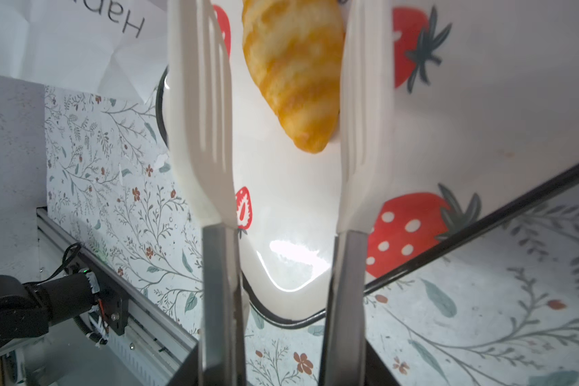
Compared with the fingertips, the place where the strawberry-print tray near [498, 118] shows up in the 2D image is higher.
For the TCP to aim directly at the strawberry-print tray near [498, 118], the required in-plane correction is 0.117m to the right and 0.069m up.
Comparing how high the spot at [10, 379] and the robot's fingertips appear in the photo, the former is lower.
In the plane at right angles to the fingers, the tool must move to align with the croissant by 0.008m to the right and 0.107m up.
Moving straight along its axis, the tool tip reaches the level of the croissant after 0.095m.
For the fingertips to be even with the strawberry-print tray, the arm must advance 0.065m.
